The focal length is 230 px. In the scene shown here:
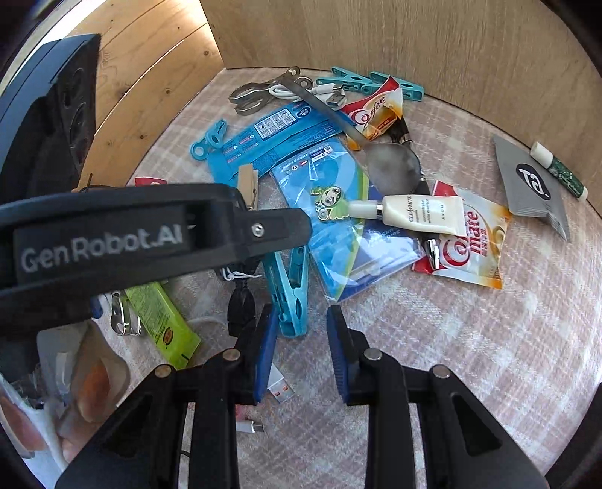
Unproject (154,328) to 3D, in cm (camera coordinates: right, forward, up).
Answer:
(-11.5, 14.8, -6.1)

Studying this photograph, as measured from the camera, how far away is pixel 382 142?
14.4 cm

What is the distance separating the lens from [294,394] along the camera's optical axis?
0.119 m

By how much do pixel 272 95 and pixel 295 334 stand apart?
216mm

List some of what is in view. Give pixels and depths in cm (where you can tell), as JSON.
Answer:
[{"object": "white cream tube", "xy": [417, 210], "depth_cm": 11.1}, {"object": "grey packet", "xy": [530, 180]}, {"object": "spoon", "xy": [391, 165], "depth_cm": 13.5}, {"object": "teal clothes peg", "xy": [288, 286], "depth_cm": 11.6}]

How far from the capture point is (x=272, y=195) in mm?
162

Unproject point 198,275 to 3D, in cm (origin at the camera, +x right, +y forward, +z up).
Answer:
(-7.8, 16.3, -1.9)

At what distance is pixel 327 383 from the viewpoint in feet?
0.380

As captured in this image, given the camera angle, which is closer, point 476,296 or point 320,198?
point 476,296

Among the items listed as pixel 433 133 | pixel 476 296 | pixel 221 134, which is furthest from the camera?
pixel 221 134

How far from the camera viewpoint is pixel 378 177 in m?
0.137

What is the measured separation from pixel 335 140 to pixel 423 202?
0.081m

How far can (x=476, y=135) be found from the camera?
0.126m

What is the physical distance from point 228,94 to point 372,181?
22.5cm

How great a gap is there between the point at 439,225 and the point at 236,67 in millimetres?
343

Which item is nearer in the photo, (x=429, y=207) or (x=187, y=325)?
(x=429, y=207)

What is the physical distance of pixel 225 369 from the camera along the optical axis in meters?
0.067

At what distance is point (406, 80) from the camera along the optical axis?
14.9 centimetres
